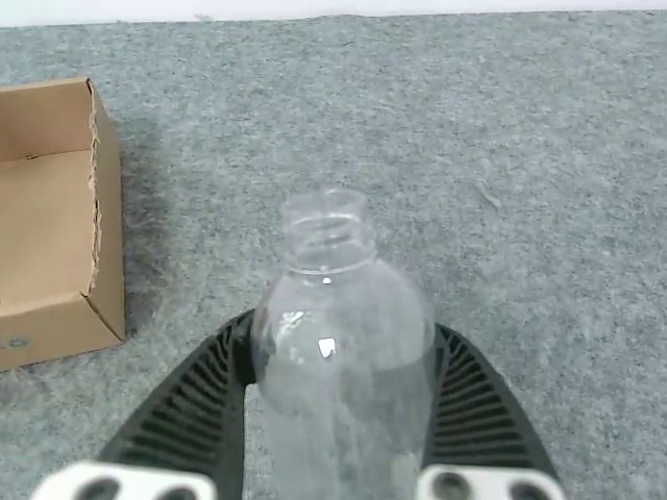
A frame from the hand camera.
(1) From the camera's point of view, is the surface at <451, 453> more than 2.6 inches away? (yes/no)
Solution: Yes
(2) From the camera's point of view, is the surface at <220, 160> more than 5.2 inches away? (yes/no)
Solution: Yes
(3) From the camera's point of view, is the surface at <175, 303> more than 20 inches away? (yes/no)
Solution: No
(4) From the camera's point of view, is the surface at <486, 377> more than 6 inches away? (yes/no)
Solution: No
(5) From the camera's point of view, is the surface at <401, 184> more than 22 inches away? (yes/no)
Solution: No
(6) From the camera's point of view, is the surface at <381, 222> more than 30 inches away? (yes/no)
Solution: No
